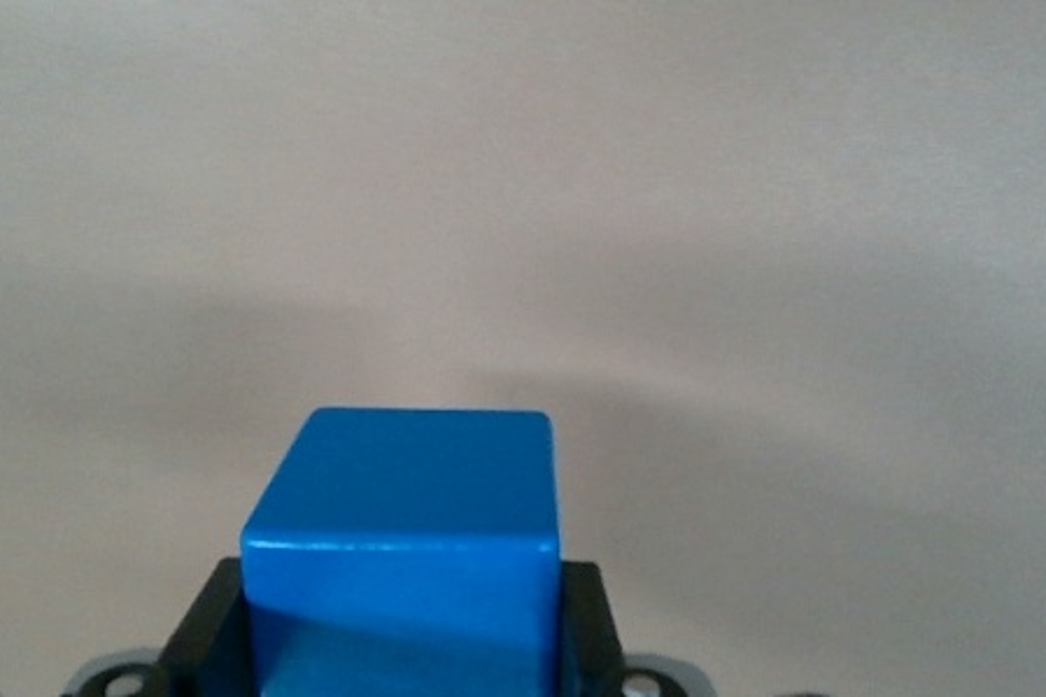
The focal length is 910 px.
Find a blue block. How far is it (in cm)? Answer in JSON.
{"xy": [404, 630], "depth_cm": 13.9}
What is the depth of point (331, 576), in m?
0.137
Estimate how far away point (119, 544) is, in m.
0.299
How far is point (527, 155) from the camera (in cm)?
26.7
